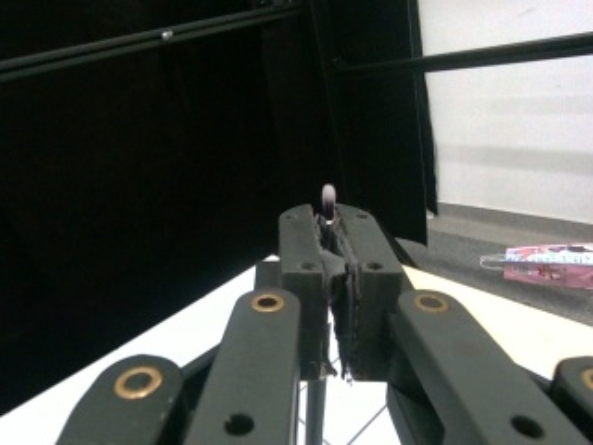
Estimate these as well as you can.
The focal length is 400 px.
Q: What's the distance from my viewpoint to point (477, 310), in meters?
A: 0.445
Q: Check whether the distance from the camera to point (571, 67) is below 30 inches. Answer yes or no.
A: No
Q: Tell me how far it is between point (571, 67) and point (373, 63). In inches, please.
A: 27.8
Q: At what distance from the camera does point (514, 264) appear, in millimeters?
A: 1503
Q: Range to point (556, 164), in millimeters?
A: 1573
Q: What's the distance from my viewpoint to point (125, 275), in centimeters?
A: 117.1
